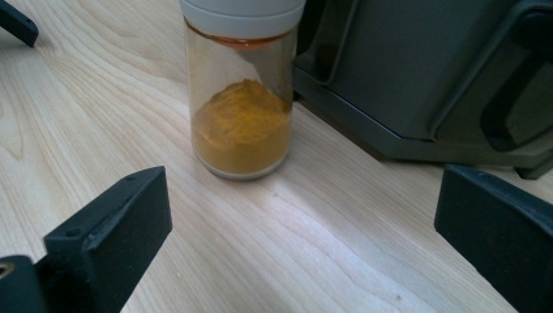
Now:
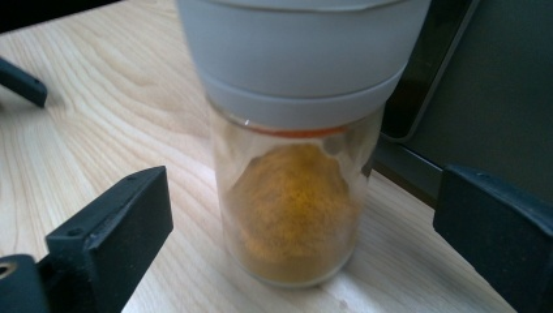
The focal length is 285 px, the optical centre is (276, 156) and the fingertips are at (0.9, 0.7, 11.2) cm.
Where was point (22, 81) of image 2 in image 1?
[16, 18]
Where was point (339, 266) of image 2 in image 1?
[274, 166]
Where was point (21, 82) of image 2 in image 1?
[14, 19]
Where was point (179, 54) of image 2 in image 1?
[159, 12]
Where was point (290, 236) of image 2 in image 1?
[238, 135]
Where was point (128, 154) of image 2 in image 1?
[114, 89]
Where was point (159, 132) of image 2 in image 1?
[141, 74]
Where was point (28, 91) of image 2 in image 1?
[19, 29]
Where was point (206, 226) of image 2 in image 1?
[179, 142]
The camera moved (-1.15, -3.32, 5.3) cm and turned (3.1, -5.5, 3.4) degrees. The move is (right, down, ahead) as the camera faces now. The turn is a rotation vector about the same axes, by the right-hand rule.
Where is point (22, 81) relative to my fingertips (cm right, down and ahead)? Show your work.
In image 1: (16, 18)
Lens distortion: small
With the camera's turn undone = (16, 18) rotated by (-3.1, 5.5, -3.4) degrees = (61, 59)
Parallax in x = 61 − 22 = 39 px
Pixels from centre = 61 − 276 = -215 px
Depth = (focal length × move right − pixels from centre × move ahead) / parallax = (285 × (-1.15) − (-215) × 5.3) / 39 = (-327.75 − (-1139.5)) / 39 = 811.75 / 39 = 20.8 cm
Right of the camera ≈ -18.7 cm
Down from the camera ≈ -5.5 cm
From the fingertips = (right, down, depth) − fingertips = (-18.7, -5.5, 20.8) − (0.9, 0.7, 11.2) = (-19.6, -6.2, 9.6) cm
If I closed now, would that point be between the fingertips? no
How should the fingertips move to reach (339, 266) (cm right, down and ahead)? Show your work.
In image 1: (274, 166)
Lens distortion: small
With the camera's turn undone = (274, 166) rotated by (-3.1, 5.5, -3.4) degrees = (303, 181)
Parallax in y = 181 − 266 = -85 px
Pixels from centre = 181 − 156 = 25 px
Depth = (focal length × move down − pixels from centre × move ahead) / parallax = (285 × (-3.32) − 25 × 5.3) / (-85) = (-946.2 − 132.5) / (-85) = -1078.7 / (-85) = 12.7 cm
Right of the camera = (x − centre x) × depth / focal length = (339 − 276) × 12.7 / 285 = 2.8 cm
Down from the camera = (y − centre y) × depth / focal length = (266 − 156) × 12.7 / 285 = 4.9 cm
From the fingertips = (right, down, depth) − fingertips = (2.8, 4.9, 12.7) − (0.9, 0.7, 11.2) = (1.9, 4.2, 1.5) cm
If I closed now, would that point be between the fingertips? no
